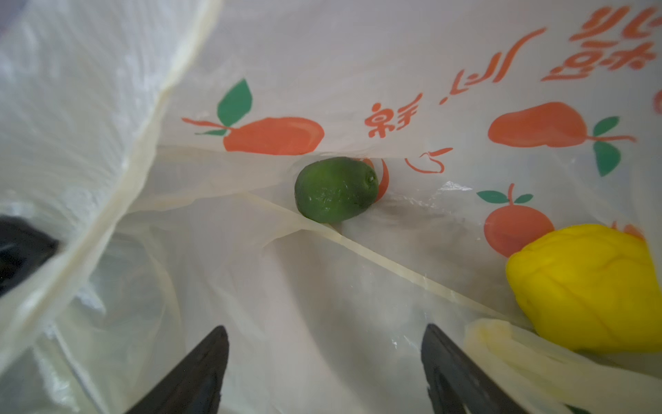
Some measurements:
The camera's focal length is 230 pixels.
(1) Camera-to-surface at <251, 390> range? Reply in plain English.
Solution: About 22.9cm from the camera.
(2) Tell me the distance between the camera and the surface at <338, 185>. Reply in plain English.
Solution: About 20.8cm from the camera.
(3) Between the surface at <251, 390> and the surface at <403, 176>, how far is it? Reply in plain English.
Solution: Roughly 24.5cm.
(4) Nearer to camera: the surface at <310, 210>, or the surface at <428, 300>? Reply in plain English.
Solution: The surface at <428, 300> is the nearer one.
(5) The surface at <306, 357> to the surface at <428, 300>, how far? Reply in plain English.
Solution: I get 12.2cm.
(6) Between the surface at <325, 316> and the surface at <338, 185>, how far is it? Reply in plain English.
Solution: The distance is about 11.8cm.
(7) What's the z-distance of the surface at <403, 176> from the camera? Reply in plain English.
Solution: I'd estimate 21.5cm.
(8) What's the depth of the surface at <325, 316> in this frame? Reply in plain English.
Solution: It's 22.2cm away.
